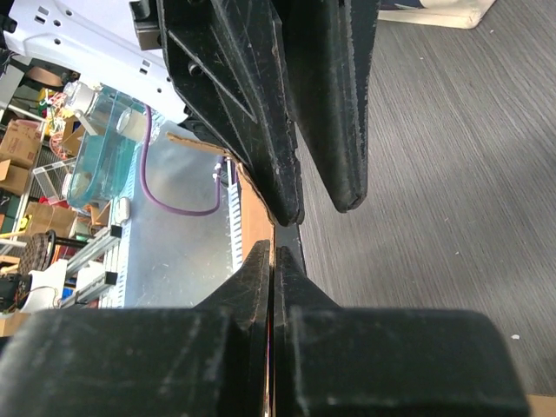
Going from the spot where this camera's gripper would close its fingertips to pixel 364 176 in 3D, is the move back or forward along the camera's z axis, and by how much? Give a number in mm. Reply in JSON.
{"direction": "back", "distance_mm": 32}

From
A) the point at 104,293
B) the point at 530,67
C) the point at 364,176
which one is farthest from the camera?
the point at 104,293

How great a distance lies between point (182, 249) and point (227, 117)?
52.7cm

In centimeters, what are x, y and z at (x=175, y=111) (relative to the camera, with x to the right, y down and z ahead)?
(-13.1, -12.2, 42.9)

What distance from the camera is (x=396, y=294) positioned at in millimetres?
343

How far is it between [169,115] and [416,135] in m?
0.301

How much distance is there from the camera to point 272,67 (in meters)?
0.095

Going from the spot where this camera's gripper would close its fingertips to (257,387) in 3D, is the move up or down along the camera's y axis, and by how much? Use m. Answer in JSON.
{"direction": "down", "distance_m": 0.018}

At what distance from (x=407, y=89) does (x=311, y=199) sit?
0.178 meters

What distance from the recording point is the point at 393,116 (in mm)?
405

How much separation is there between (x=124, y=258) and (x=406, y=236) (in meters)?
0.642

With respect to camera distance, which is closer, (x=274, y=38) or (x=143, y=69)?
(x=274, y=38)

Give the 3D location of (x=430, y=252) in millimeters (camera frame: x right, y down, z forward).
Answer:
(149, 43, 333)

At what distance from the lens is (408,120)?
0.390 metres

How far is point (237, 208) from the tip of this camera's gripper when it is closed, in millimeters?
405

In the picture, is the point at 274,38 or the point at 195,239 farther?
the point at 195,239

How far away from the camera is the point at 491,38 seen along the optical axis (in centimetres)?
35.3

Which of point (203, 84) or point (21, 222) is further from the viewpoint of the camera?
point (21, 222)

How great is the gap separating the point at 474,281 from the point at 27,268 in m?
2.258

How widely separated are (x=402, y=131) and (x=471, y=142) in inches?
3.06

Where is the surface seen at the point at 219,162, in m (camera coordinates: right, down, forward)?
(-0.108, -0.082, 0.614)

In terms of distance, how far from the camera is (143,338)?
3.3 centimetres

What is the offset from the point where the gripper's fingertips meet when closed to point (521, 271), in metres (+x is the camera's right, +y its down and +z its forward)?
(0.204, 0.035, 0.130)

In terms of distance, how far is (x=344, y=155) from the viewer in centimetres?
11.6

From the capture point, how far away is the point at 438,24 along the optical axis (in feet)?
1.306

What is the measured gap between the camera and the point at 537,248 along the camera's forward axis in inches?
10.90

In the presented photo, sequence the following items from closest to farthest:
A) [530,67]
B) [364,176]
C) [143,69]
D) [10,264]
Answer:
[364,176], [530,67], [143,69], [10,264]
